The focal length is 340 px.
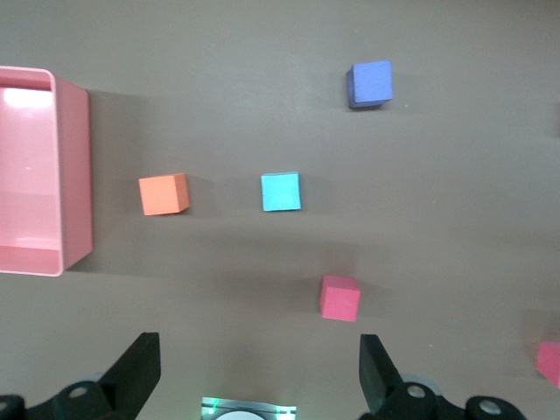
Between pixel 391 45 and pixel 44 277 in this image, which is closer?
pixel 391 45

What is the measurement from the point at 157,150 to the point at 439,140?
50.4 cm

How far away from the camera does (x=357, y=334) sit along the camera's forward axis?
66.8 cm

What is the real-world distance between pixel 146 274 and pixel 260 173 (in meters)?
0.296

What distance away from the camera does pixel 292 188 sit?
56.1 centimetres

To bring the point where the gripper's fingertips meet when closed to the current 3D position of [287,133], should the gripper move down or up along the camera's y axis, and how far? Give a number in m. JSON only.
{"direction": "up", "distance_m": 0.205}

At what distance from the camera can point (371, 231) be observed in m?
0.629

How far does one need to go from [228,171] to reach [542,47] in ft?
1.878

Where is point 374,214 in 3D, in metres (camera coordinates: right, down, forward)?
(0.168, 0.002, 0.623)

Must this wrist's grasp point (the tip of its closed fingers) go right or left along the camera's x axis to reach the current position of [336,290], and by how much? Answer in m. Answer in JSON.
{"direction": "right", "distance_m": 0.104}

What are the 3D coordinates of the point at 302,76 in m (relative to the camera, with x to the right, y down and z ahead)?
(0.034, -0.236, 0.583)

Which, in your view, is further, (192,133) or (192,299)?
(192,299)

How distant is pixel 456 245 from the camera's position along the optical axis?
630mm

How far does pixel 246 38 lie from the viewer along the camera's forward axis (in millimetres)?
574

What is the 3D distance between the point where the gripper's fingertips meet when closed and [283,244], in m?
0.474

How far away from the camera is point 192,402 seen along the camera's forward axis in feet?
2.315

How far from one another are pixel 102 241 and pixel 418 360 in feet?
2.173

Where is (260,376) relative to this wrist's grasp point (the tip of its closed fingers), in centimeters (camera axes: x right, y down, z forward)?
(-3.5, 27.1, 52.6)

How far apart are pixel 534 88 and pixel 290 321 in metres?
0.602

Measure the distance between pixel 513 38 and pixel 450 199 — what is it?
0.284 metres

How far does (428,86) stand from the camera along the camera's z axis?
1.904 feet

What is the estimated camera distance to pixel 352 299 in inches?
23.27

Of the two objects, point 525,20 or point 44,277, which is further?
point 44,277

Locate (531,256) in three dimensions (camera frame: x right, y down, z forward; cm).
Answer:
(46.7, 8.1, 63.1)

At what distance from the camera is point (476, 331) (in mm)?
660
